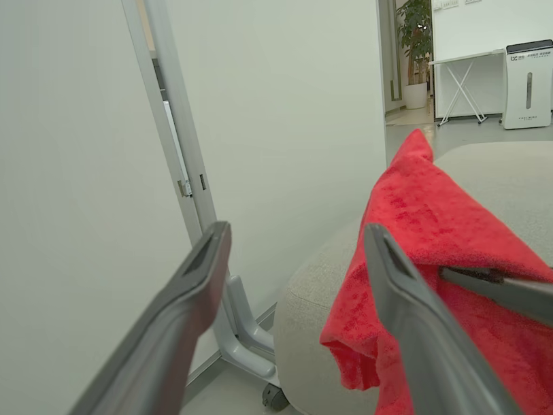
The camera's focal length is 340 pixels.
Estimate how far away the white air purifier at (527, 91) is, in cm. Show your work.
True span ≈ 62.8 cm
Edges: (526, 127), (530, 42)
Span in the image = √((530 - 526)² + (127 - 42)²) = 85 px
Distance from the camera = focal length · true span / span in the image = 340 · 62.8 / 85 = 251.2 cm
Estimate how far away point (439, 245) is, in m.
0.152
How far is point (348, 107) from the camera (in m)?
1.114
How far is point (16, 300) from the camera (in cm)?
46.5
